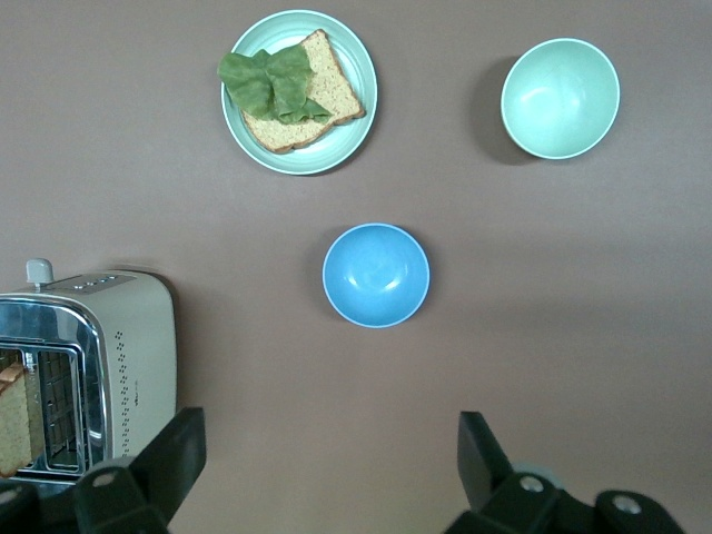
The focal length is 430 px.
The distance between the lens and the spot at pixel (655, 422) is 0.61 m.
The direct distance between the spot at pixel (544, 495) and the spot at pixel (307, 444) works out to 0.60 m.
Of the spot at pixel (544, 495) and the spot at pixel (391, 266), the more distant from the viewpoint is the spot at pixel (391, 266).
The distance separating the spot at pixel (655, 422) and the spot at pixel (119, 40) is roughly 0.91 m.
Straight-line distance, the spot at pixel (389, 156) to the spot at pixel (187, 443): 0.49 m.
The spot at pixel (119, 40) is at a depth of 0.57 m.
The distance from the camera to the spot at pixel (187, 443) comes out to 0.14 m.
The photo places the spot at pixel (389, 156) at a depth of 0.57 m.
